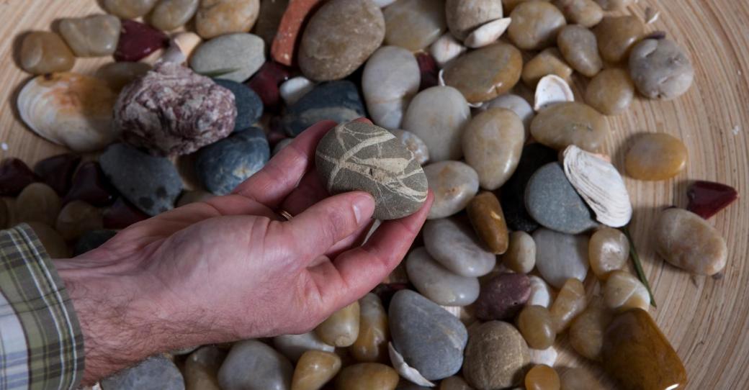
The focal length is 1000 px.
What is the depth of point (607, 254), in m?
0.633
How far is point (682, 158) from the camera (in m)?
0.658
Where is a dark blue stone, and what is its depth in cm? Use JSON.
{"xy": [323, 106], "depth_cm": 67.7}
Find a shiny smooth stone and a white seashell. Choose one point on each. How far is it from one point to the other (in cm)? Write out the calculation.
Shiny smooth stone: at (426, 335), depth ≈ 60.8 cm
White seashell: at (70, 110), depth ≈ 67.7 cm
Difference across the image ≈ 27.9 cm
Depth difference = 67.7 - 60.8 = 6.9 cm
Total distance = sqrt(difference across the image^2 + depth difference^2) = sqrt(27.9^2 + 6.9^2) = 28.7 cm
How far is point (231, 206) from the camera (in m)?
0.559
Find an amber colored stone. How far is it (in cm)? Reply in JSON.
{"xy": [641, 354], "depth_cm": 59.3}
